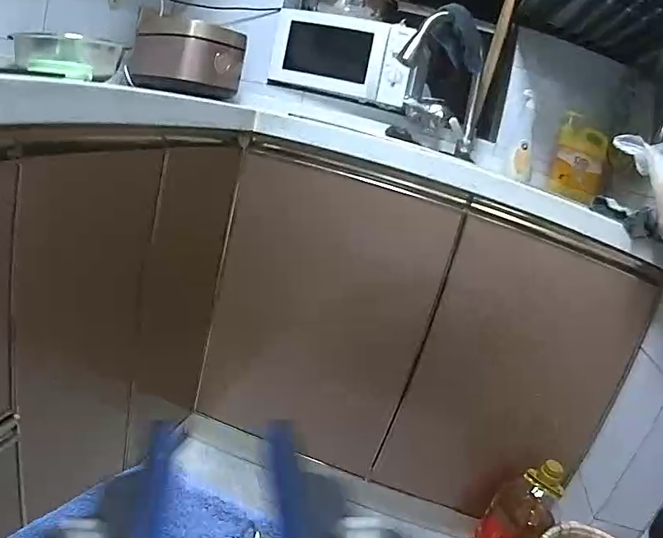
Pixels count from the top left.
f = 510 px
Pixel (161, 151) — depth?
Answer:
26.9 inches, roughly.
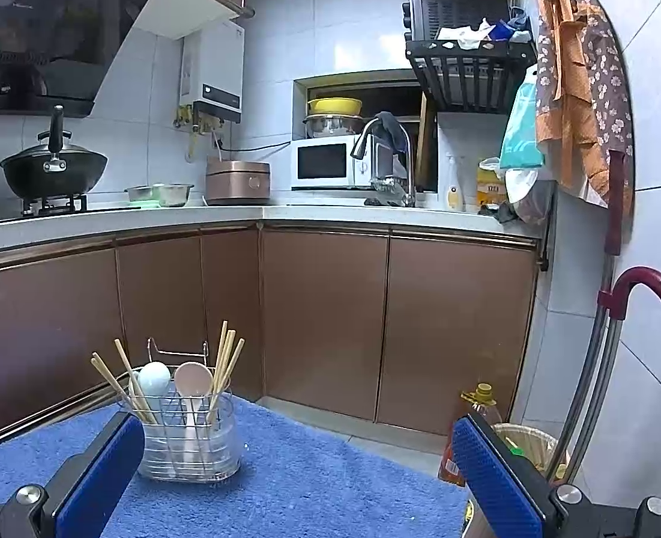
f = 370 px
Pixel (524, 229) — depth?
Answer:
36.8 inches, roughly.
